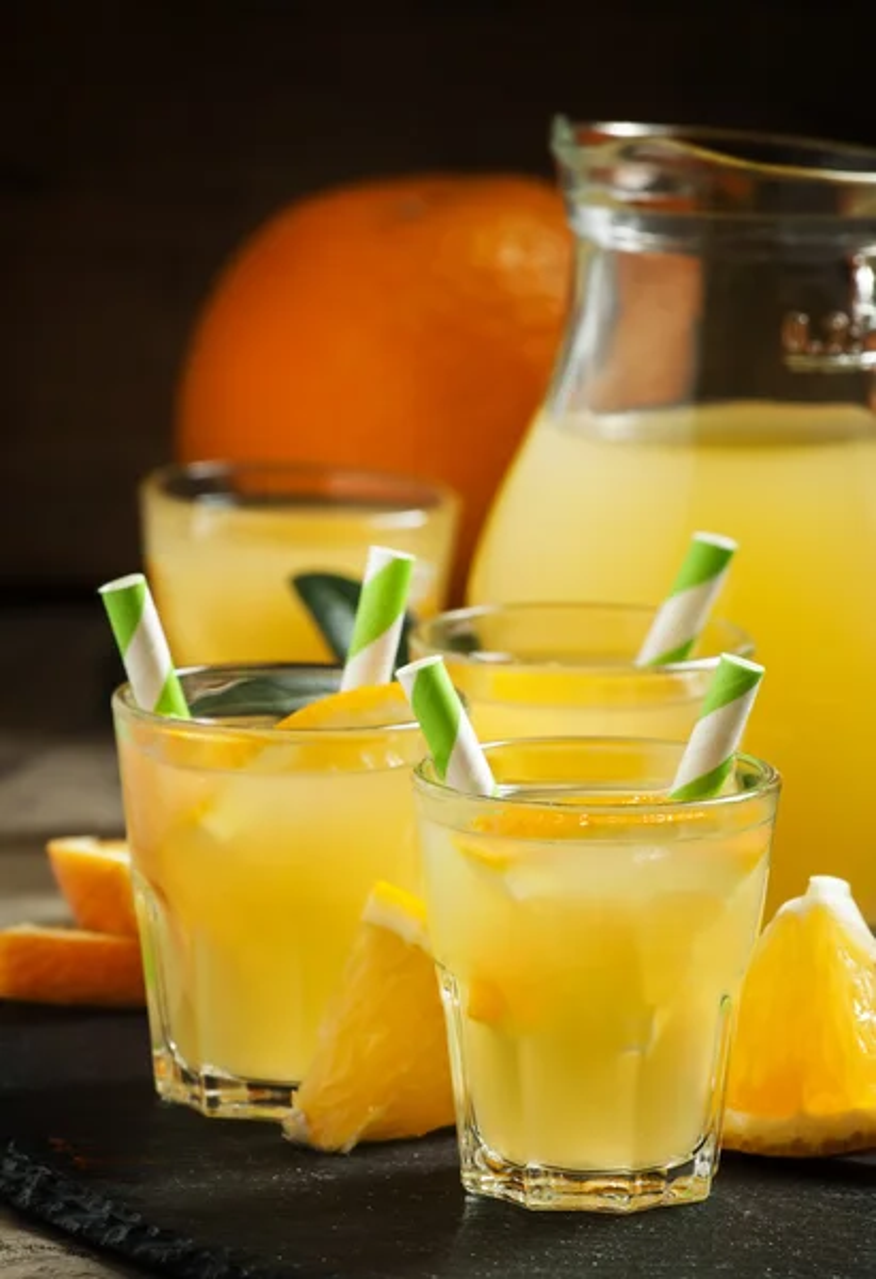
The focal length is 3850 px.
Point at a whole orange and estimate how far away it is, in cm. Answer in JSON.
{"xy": [386, 333], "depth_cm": 92.0}
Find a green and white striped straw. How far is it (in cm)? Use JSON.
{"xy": [143, 646], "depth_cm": 61.7}
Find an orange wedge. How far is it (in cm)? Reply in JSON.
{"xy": [380, 1039], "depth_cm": 60.4}
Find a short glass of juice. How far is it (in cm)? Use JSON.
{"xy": [591, 964], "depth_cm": 56.7}
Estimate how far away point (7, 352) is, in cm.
107.2
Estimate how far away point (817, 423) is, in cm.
69.9
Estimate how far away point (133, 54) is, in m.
1.049
